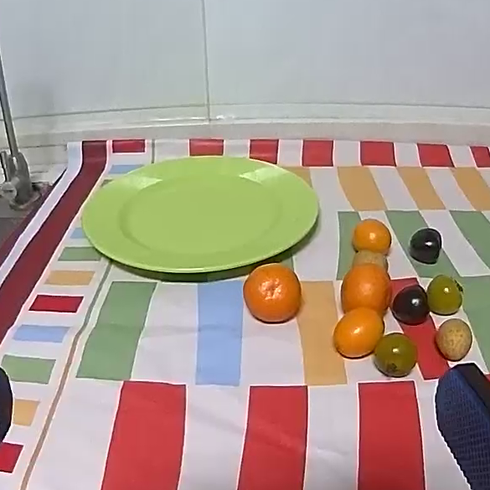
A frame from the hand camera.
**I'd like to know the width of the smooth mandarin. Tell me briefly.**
Width-wise, the smooth mandarin comes in at 4.0 cm.

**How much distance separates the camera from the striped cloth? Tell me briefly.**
The scene depth at the striped cloth is 25.9 cm.

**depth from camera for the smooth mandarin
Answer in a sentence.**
From where the picture was taken, the smooth mandarin is about 34.5 cm away.

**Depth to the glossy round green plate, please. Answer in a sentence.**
Measured from the camera, the glossy round green plate is 48.8 cm away.

